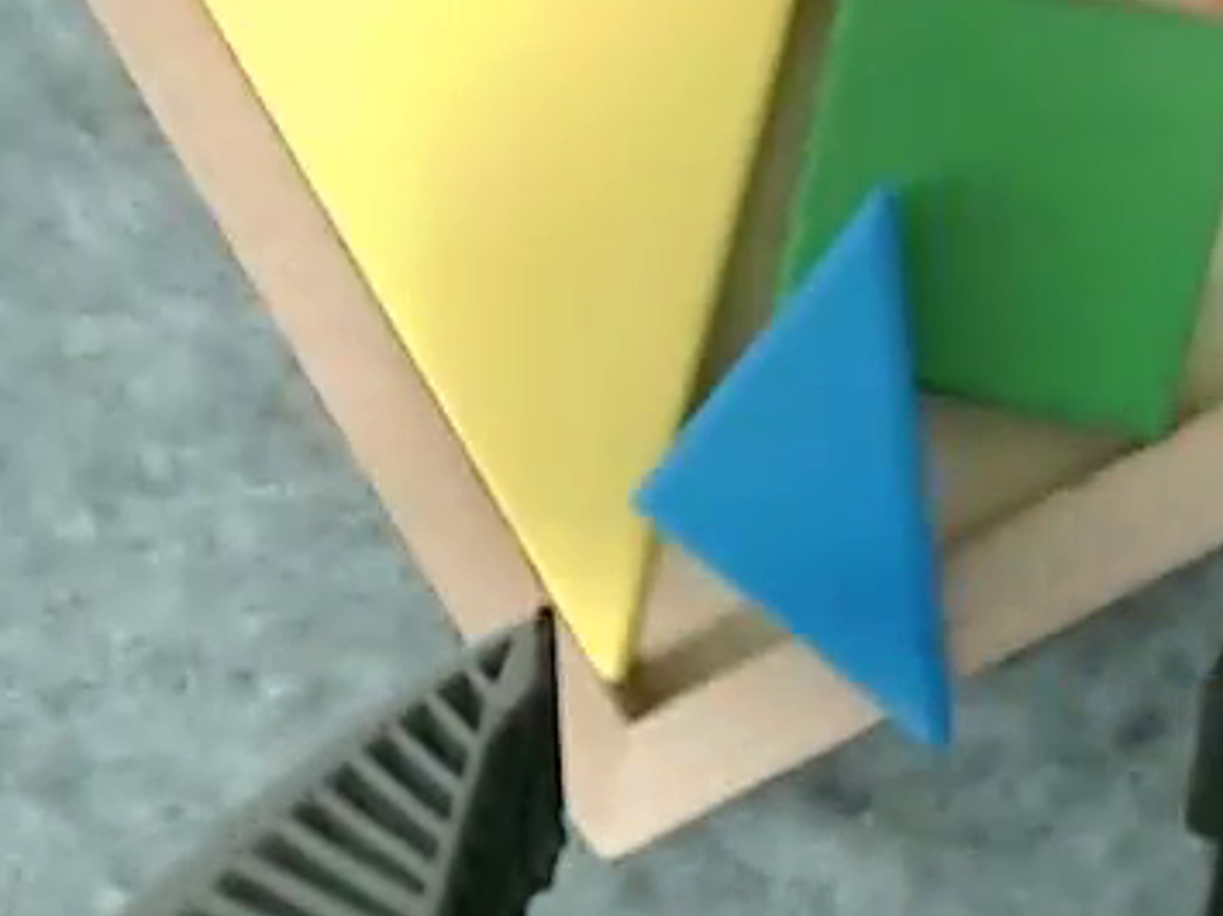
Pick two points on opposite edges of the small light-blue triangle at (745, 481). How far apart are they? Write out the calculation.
Physical span ≈ 2.4 cm
Opposite edges: (640, 493), (925, 463)
Apparent span = √((925 - 640)² + (493 - 463)²) = 287 px
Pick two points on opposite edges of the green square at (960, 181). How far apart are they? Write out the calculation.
Physical span ≈ 3.5 cm
Opposite edges: (803, 147), (1214, 238)
Apparent span = √((1214 - 803)² + (238 - 147)²) = 421 px
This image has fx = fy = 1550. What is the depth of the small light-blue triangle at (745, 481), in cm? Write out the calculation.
Depth = focal length × physical span / apparent span = 1550 × 2.4 / 287 = 13.0 cm
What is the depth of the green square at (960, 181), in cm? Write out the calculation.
Depth = focal length × physical span / apparent span = 1550 × 3.5 / 421 = 12.9 cm
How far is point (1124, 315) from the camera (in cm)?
12.9
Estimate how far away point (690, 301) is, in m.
0.134
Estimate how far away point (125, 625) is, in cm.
15.5
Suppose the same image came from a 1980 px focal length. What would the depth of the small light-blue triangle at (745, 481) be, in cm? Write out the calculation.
Depth = focal length × physical span / apparent span = 1980 × 2.4 / 287 = 16.6 cm
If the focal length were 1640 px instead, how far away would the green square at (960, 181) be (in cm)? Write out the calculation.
Depth = focal length × physical span / apparent span = 1640 × 3.5 / 421 = 13.6 cm
